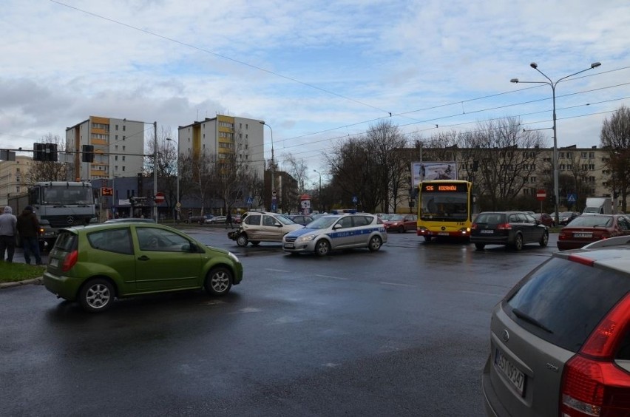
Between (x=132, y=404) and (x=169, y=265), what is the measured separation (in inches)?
189

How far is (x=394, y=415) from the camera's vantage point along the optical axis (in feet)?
13.5

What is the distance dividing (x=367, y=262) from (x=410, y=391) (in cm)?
1145

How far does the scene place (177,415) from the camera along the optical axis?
4.13 metres

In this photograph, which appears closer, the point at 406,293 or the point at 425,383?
the point at 425,383

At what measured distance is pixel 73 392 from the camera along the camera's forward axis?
15.4 feet

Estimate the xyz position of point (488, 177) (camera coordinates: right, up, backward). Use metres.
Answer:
(23.54, 4.17, -66.25)

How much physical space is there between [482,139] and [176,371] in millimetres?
66231

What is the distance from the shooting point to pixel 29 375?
17.0 ft

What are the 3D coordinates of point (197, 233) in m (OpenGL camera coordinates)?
(-9.13, -1.92, -37.78)

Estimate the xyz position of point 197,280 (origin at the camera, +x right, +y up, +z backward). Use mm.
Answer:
(-2259, -1390, -9406)

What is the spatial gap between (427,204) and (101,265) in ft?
61.4

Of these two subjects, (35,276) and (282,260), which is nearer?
(35,276)

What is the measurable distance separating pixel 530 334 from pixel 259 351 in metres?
3.88

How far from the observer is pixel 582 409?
2.27 meters

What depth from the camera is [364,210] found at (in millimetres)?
64250

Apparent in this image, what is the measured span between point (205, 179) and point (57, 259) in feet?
203

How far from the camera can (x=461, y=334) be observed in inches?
266

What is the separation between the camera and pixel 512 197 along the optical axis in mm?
67938

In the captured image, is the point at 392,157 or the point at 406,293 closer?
the point at 406,293

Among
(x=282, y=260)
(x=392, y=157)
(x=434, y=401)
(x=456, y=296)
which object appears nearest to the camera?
(x=434, y=401)

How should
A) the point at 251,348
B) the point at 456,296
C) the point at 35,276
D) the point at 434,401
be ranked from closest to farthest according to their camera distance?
the point at 434,401, the point at 251,348, the point at 456,296, the point at 35,276

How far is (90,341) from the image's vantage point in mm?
6520
